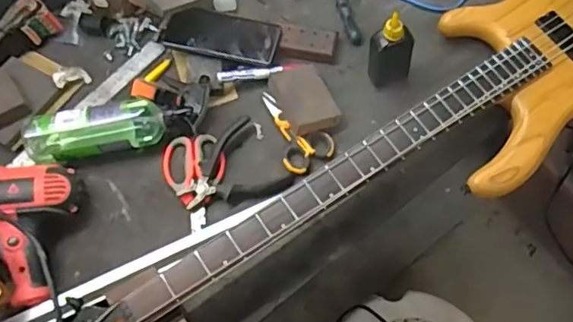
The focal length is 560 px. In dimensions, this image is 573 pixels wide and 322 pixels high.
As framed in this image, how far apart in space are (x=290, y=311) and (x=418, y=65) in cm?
80.9

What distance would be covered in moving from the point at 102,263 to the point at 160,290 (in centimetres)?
14.2

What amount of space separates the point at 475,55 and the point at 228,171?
1.416 ft

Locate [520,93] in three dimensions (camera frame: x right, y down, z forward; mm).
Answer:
(338, -99, 771)

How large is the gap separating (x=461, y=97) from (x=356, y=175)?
192 mm

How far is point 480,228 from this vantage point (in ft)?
4.96

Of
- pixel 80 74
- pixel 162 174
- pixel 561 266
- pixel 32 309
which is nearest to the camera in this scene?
pixel 32 309

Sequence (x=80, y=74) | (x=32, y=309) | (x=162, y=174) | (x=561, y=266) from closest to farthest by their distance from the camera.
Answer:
(x=32, y=309) → (x=162, y=174) → (x=80, y=74) → (x=561, y=266)

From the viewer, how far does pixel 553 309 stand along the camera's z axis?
4.419ft

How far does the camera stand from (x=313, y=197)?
0.72 metres

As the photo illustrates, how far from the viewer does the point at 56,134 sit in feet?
2.72

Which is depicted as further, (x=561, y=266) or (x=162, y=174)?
(x=561, y=266)

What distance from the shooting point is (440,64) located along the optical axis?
87.3 centimetres

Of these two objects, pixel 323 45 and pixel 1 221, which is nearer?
pixel 1 221

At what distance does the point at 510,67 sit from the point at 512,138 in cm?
10.7

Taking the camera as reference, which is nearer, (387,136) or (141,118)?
(387,136)

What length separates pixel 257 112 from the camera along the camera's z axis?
2.782 feet

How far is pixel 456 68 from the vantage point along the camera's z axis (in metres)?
0.87

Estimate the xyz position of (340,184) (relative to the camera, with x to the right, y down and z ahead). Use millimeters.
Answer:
(73, 31, 726)

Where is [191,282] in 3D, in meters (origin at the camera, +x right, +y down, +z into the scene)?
(-0.109, 0.146, 0.685)

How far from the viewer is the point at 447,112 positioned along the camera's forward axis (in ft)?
2.48

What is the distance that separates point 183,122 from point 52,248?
0.779ft

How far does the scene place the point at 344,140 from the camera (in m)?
0.83
